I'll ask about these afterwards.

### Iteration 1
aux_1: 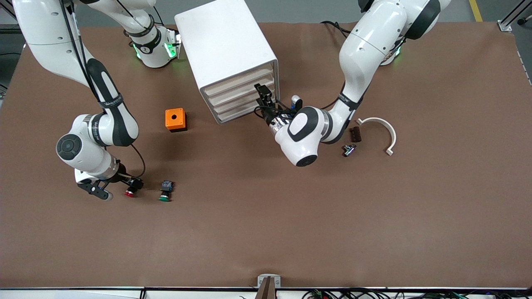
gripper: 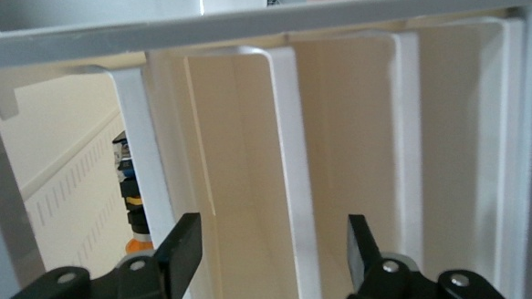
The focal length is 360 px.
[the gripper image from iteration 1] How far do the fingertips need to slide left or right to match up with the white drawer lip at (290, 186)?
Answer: Right by 8 mm
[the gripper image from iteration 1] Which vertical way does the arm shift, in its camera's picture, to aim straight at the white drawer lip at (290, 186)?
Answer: Up

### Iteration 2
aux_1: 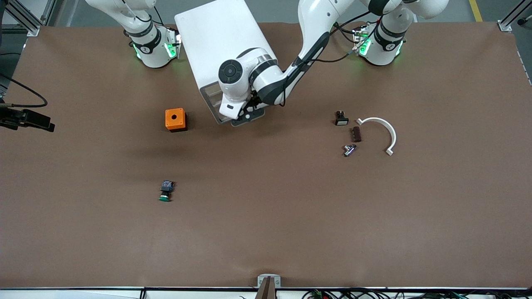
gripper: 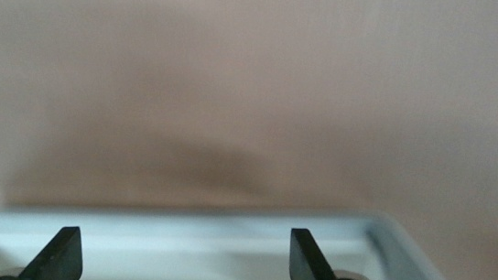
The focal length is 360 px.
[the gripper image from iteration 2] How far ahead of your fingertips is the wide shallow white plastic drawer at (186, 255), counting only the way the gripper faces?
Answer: Roughly 52 mm
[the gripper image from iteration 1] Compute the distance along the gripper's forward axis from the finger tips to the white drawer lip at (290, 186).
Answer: Roughly 6 mm
